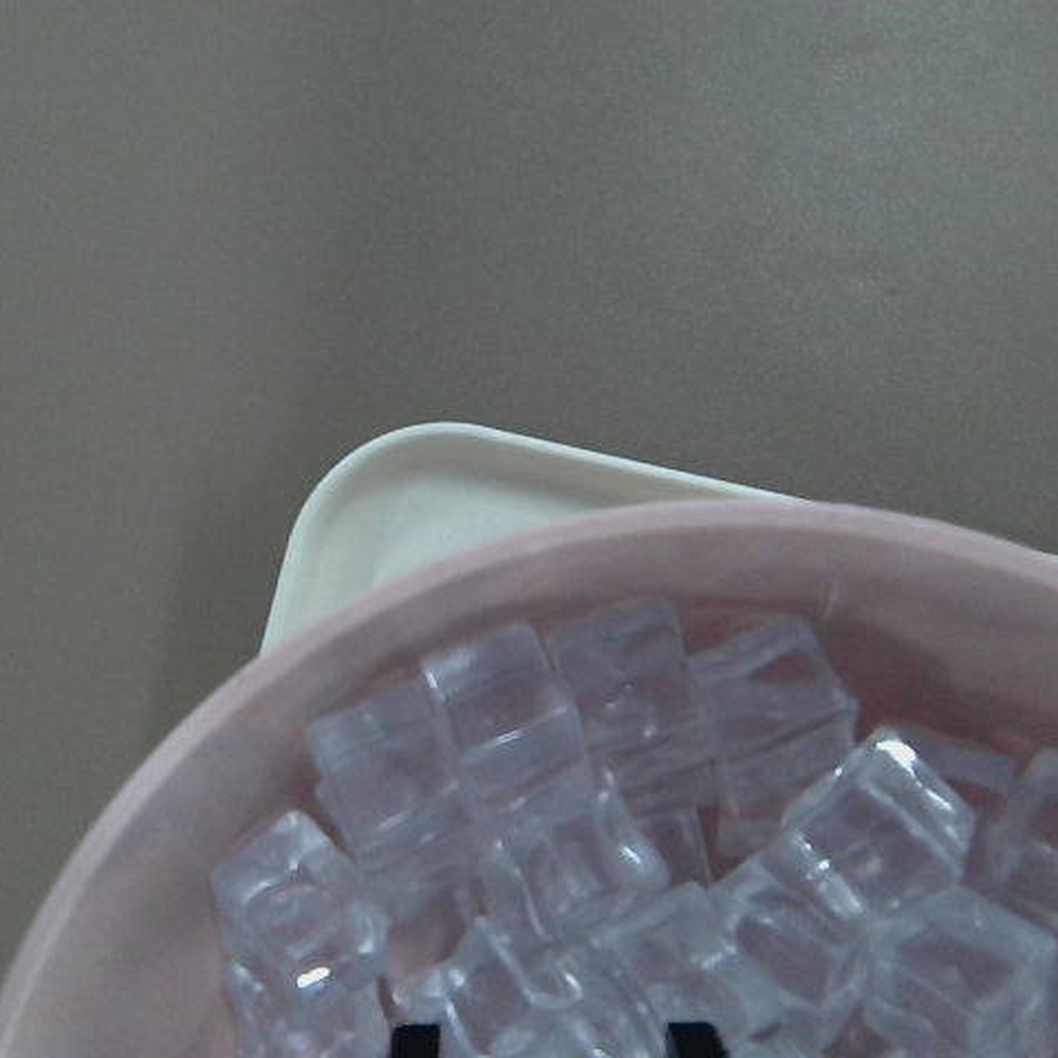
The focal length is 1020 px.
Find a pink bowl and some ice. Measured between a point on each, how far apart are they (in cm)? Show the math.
Pink bowl: pixel (962, 629), depth: about 14.8 cm
Ice: pixel (957, 968), depth: about 15.7 cm
Offset across the image: about 5.3 cm
Depth offset = 15.7 - 14.8 = 0.9 cm
Total distance = sqrt(offset across the image^2 + depth offset^2) = sqrt(5.3^2 + 0.9^2) = 5.4 cm
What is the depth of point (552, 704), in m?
0.163
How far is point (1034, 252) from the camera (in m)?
0.227
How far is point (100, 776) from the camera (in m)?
0.235
